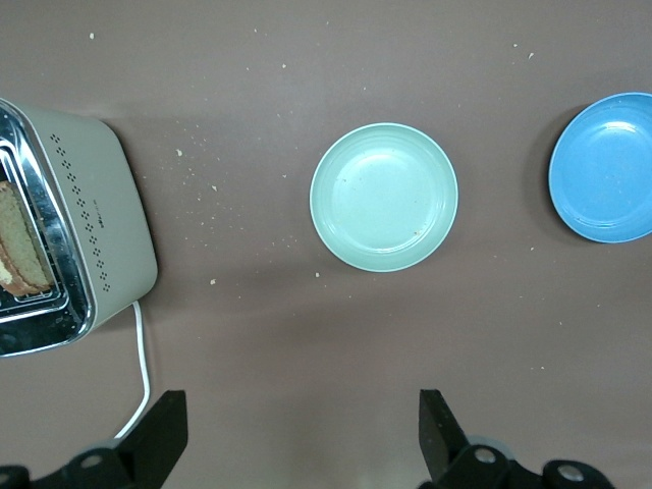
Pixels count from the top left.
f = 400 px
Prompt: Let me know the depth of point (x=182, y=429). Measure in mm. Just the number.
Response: 148

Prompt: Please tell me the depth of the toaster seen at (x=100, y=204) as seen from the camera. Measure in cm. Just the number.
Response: 43.6

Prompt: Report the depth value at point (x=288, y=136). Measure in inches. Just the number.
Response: 21.0

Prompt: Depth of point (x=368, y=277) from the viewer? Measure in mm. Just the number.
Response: 574

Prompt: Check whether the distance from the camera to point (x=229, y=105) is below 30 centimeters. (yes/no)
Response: No

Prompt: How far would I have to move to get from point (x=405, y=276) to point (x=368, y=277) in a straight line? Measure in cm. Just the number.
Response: 5.5

